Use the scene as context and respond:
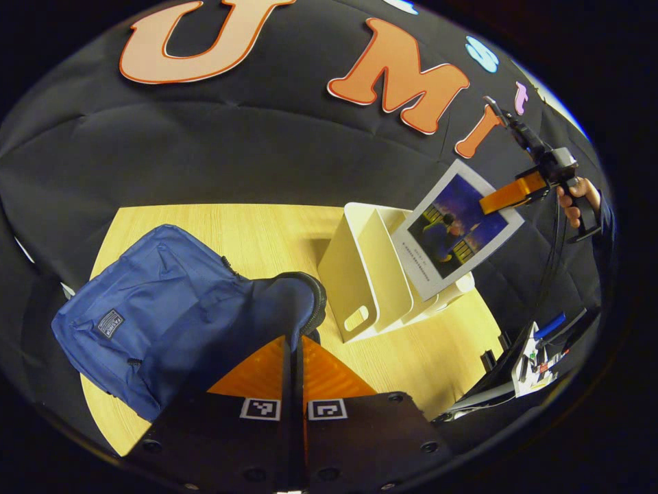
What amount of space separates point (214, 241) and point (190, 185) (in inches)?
7.27

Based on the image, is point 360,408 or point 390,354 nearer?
point 360,408

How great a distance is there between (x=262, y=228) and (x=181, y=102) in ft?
1.342

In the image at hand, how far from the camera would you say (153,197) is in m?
0.434

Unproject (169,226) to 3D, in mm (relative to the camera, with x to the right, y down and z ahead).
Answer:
(-274, -43, 307)

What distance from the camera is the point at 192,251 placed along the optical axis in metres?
0.307

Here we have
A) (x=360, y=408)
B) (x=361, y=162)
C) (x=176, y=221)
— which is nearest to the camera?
(x=360, y=408)

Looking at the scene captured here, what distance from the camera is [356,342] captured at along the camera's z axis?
40.9cm

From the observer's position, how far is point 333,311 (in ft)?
1.457

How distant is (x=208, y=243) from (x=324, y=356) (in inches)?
17.76

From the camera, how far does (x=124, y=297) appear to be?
205mm

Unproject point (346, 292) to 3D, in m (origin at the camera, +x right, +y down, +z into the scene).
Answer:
(0.035, 0.096, 0.404)

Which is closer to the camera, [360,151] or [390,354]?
[390,354]

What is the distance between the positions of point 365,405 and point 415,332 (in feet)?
1.607

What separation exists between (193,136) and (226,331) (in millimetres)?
446

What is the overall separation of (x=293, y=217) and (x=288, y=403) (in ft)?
1.926

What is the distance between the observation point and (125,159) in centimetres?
30.4

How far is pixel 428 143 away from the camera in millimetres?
553

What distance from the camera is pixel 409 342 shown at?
0.451 meters

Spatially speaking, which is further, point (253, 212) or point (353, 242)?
point (253, 212)

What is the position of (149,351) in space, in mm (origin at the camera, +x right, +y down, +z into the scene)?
(-250, 175, 201)

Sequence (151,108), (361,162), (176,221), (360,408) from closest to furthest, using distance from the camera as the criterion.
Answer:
(360,408), (151,108), (176,221), (361,162)

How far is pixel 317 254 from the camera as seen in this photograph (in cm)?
55.0
